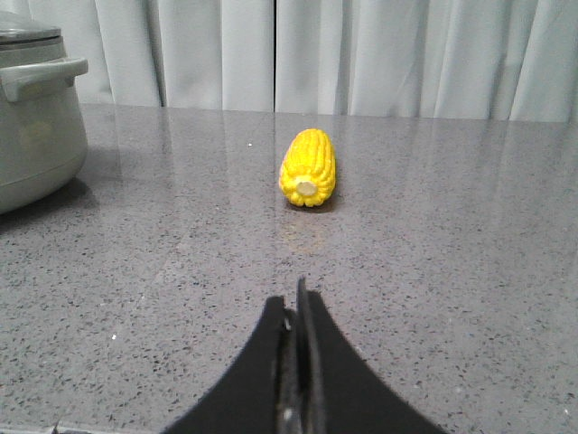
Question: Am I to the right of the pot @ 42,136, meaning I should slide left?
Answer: yes

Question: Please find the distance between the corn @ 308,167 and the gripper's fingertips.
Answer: Around 28cm to the corn @ 308,167.

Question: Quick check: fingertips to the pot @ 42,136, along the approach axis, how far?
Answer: That'd be 26cm.

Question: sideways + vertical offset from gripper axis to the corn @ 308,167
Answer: Go 1cm right and 3cm down.

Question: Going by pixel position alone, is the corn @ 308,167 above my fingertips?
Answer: Yes.

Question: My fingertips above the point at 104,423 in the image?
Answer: Yes.

